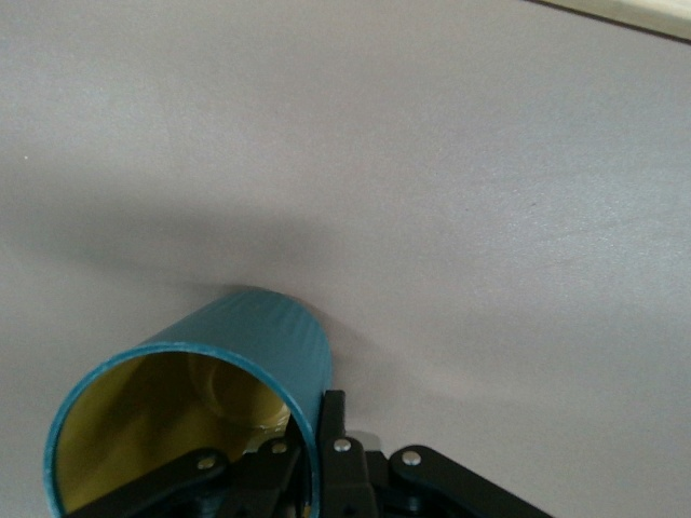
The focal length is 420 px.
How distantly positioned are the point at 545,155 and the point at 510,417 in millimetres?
131

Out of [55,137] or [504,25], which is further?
[55,137]

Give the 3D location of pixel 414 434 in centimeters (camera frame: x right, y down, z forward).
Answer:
(3.4, 9.0, 21.5)

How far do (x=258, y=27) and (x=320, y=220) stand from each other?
0.10m

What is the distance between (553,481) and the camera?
0.698 feet

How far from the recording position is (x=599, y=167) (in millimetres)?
198

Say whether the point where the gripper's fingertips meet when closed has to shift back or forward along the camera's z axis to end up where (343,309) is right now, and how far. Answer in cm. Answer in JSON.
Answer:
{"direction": "forward", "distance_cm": 4.7}

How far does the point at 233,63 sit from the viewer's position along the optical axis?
0.673 ft

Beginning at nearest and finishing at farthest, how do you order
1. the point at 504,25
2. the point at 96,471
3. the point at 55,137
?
the point at 96,471
the point at 504,25
the point at 55,137

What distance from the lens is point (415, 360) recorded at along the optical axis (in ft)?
0.69

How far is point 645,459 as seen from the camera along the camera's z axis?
0.21m

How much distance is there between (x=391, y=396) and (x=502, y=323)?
0.07 metres

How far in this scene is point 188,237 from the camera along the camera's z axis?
214mm

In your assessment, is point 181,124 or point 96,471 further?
point 181,124

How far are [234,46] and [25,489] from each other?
26.7cm

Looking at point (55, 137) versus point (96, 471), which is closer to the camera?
point (96, 471)

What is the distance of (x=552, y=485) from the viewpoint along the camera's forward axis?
0.21 meters

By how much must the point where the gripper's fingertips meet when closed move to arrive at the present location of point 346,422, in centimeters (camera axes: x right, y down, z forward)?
(1.0, 2.4, 5.3)

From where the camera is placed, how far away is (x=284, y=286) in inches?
8.35

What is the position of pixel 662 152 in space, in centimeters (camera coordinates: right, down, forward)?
(14.9, -5.1, 19.6)

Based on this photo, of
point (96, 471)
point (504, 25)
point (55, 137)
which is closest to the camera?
point (96, 471)

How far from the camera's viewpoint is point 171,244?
0.706ft

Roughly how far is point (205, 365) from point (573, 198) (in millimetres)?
199

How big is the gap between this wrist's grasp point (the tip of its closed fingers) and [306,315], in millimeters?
53

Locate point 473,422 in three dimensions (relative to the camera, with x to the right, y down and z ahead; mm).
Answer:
(64, 83, 213)

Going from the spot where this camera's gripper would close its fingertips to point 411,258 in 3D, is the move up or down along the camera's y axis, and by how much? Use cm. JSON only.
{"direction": "up", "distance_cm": 6.1}

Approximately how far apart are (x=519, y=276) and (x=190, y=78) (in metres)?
0.19
